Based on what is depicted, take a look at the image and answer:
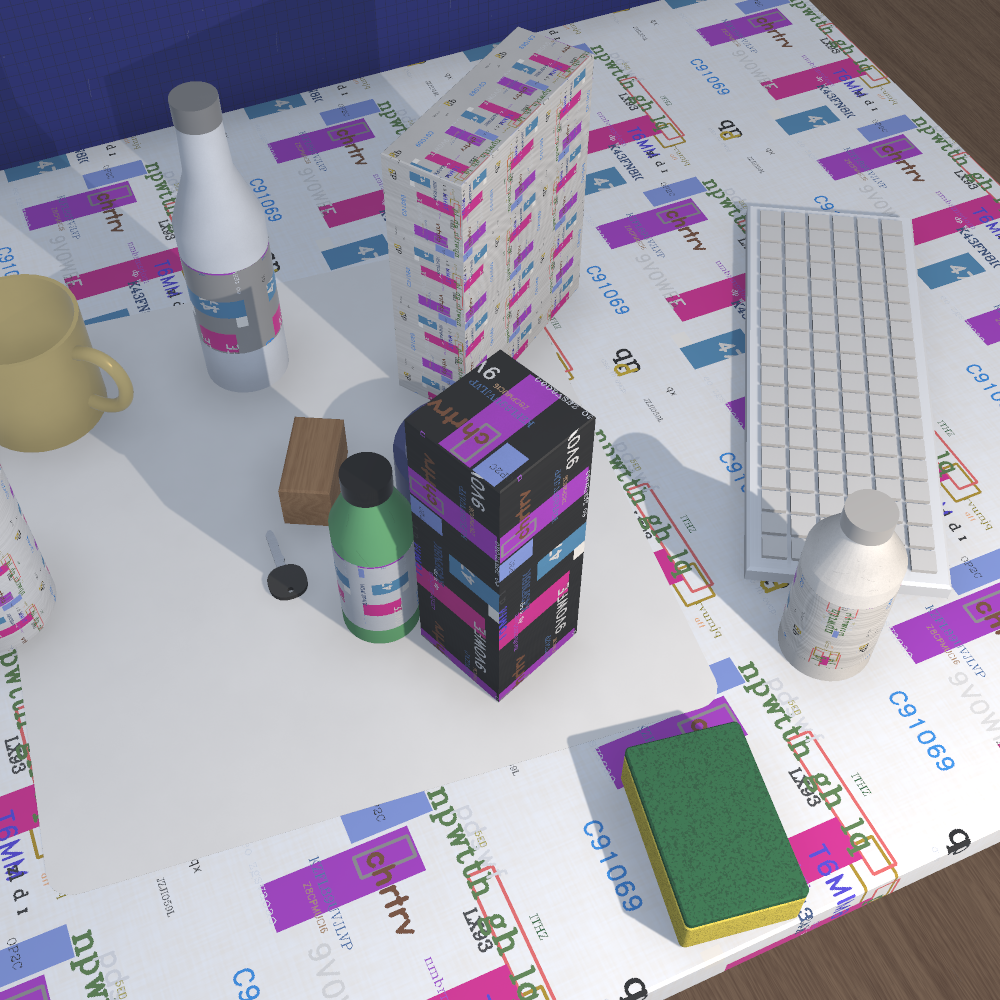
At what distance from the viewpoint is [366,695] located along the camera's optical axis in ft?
2.72

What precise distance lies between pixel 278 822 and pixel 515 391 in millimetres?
286

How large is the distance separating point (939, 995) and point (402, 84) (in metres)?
1.19

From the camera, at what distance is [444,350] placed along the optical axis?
0.93 m

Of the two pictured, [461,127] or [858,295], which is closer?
[461,127]

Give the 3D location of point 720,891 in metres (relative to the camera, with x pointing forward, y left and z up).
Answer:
(0.718, -0.116, -0.207)

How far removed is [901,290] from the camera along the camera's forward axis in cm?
102.5

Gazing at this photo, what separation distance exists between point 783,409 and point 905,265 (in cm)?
18.6

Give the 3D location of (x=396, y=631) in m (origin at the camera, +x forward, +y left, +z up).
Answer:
(0.846, 0.064, -0.082)

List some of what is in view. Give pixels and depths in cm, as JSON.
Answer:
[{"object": "sponge", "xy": [712, 834], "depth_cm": 73.7}, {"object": "keyboard", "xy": [836, 388], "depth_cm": 96.3}]

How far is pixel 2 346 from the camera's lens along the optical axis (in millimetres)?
969

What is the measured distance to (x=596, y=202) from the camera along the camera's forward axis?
3.647 feet

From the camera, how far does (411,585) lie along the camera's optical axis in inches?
32.40

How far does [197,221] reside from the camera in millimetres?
864

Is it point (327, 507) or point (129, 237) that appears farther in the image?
point (129, 237)

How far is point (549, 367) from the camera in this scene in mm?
998

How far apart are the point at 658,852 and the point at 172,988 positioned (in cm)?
26.9

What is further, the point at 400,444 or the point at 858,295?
the point at 858,295
